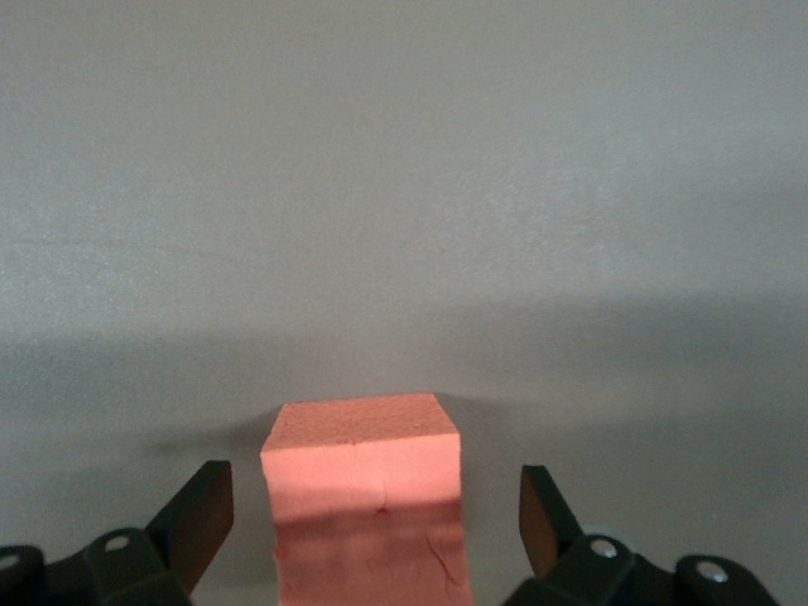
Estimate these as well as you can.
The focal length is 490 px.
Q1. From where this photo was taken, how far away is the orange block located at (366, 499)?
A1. about 141 mm

